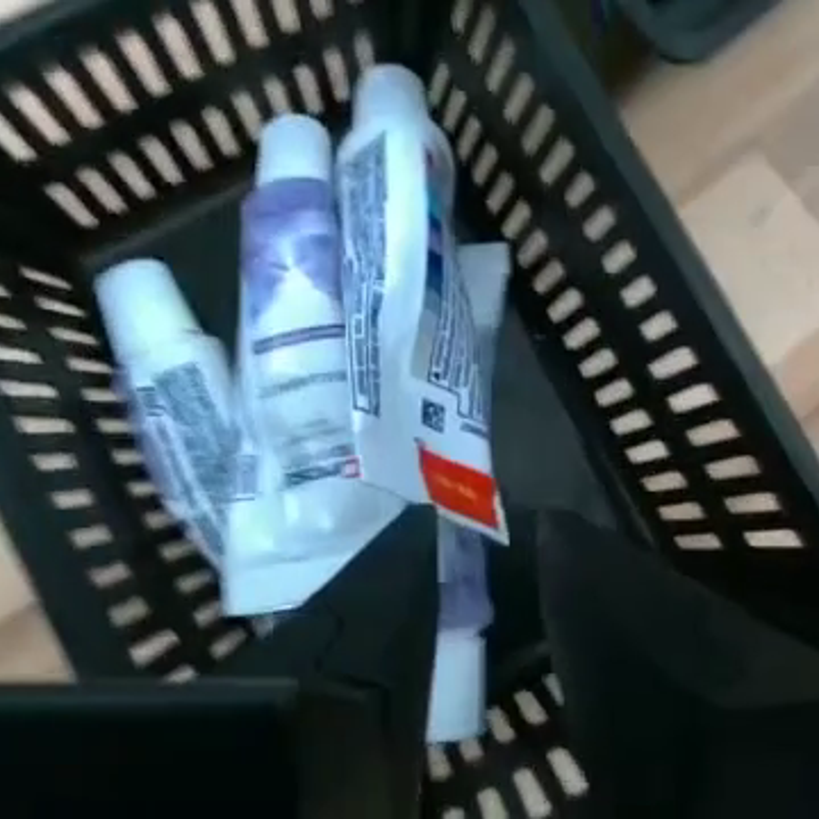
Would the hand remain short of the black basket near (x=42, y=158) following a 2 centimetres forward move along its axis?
Yes
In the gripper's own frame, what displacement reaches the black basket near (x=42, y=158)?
0.081 metres left, 0.054 metres up, 0.047 metres forward
